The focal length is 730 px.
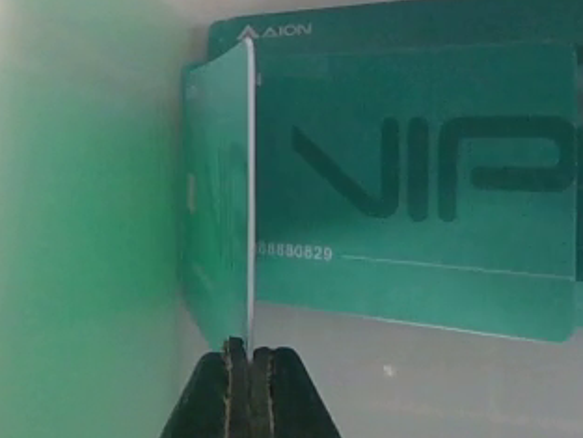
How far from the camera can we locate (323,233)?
15.7 cm

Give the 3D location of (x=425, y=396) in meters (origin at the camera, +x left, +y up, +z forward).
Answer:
(-0.027, -0.036, 0.158)

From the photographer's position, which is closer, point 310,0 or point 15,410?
point 15,410

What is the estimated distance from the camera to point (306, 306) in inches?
6.25

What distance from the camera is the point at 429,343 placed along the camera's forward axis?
0.520 feet

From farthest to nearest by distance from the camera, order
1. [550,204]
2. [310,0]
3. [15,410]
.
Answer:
1. [310,0]
2. [550,204]
3. [15,410]

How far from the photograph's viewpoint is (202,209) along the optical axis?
0.161 metres

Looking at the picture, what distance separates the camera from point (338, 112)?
0.160 meters

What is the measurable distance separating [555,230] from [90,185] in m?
0.089

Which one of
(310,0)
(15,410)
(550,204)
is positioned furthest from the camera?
(310,0)

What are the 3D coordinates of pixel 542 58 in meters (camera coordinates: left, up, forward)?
(-0.051, 0.033, 0.150)

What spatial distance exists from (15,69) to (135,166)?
4.2 centimetres

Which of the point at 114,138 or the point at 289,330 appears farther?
the point at 289,330

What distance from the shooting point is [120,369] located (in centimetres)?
15.0

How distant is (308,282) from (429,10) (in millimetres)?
66

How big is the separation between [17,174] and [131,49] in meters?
0.046

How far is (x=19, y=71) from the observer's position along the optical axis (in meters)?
0.117

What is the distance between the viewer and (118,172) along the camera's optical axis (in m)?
0.148

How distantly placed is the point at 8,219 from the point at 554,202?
0.328ft

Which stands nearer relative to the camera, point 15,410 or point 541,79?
point 15,410

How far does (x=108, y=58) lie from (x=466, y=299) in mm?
85

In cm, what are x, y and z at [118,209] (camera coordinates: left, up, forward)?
(3.6, 0.2, 14.8)

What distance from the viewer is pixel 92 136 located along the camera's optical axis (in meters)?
0.138
